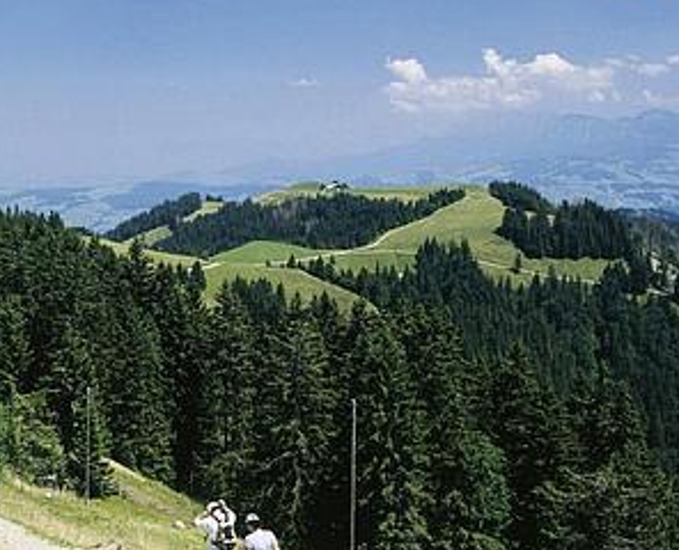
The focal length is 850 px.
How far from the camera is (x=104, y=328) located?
71.8 meters

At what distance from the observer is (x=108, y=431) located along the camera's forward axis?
6764 centimetres

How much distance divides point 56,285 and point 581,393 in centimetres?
4587

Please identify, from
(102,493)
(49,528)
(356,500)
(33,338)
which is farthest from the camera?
(33,338)

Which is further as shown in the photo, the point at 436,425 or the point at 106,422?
the point at 106,422

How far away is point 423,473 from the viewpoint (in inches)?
1889

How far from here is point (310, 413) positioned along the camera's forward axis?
57.5 metres

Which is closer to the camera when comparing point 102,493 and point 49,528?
point 49,528

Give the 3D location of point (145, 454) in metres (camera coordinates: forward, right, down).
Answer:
(72.24, -16.80, 15.66)

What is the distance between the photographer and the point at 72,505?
4763 cm

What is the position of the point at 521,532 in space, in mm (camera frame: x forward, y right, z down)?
(55399, 11252, 16264)

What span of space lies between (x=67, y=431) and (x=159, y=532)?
32140mm

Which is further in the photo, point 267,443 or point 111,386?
point 111,386

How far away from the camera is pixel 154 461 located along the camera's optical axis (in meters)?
72.8

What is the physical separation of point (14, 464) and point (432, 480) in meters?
27.6

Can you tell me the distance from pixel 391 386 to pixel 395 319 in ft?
46.9

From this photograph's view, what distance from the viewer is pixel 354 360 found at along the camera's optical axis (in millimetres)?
53498

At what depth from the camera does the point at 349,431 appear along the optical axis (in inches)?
2009

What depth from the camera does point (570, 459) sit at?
180 ft

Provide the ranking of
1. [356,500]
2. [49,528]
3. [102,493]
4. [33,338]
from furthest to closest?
[33,338]
[102,493]
[356,500]
[49,528]

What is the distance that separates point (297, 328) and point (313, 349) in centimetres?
330

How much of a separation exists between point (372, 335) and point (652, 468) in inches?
822

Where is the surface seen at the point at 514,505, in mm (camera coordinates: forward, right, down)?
(56021, 10956, 14713)
